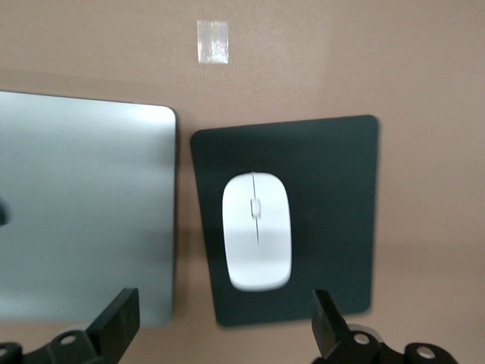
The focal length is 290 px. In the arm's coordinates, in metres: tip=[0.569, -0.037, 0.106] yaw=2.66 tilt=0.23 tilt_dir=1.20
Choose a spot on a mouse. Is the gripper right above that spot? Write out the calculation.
Mouse: pixel (256, 224)
Spot straight below the gripper: (230, 216)
Error right in the picture ≈ 0.023 m
Error up in the picture ≈ -0.008 m
Picture right, in the arm's axes = (cos(yaw), sin(yaw)) = (cos(2.66), sin(2.66)) = (-0.886, 0.463)
Picture up, in the arm's axes = (-sin(yaw), cos(yaw)) = (-0.463, -0.886)
Move = error right × picture right + error up × picture up = 0.023 × (-0.886, 0.463) + (-0.008) × (-0.463, -0.886) = (-0.017, 0.018) m
Target = tip + move = (0.569, -0.037) + (-0.017, 0.018) = (0.552, -0.019) m
Distance to move = √((-0.017)² + 0.018²) = 0.025 m
Lined up (within 0.02 m)? 0.025 ≥ 0.02, so no
